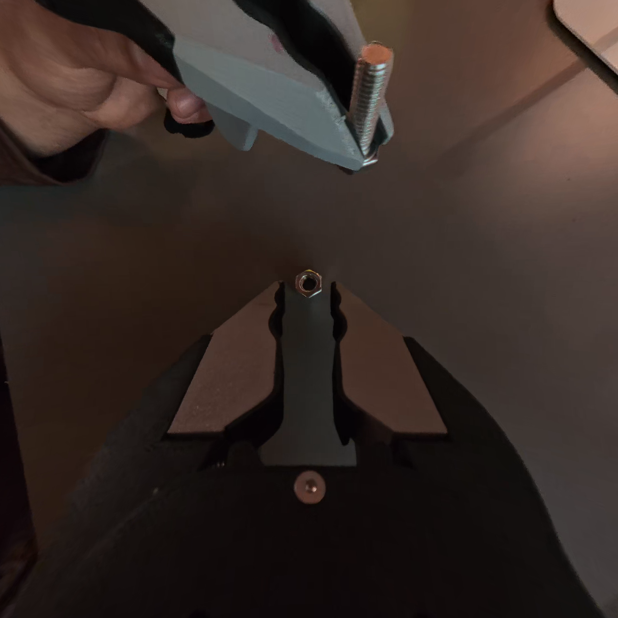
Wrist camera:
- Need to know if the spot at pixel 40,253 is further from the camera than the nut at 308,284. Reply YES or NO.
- YES.
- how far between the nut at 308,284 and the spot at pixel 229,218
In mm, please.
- Just about 85 millimeters.
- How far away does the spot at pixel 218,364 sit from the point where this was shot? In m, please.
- Estimated at 0.082 meters.
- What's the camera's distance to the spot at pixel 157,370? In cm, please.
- Looks like 17.1 centimeters.
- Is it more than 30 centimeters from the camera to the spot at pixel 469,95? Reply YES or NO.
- NO.
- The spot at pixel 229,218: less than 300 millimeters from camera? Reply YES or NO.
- YES.
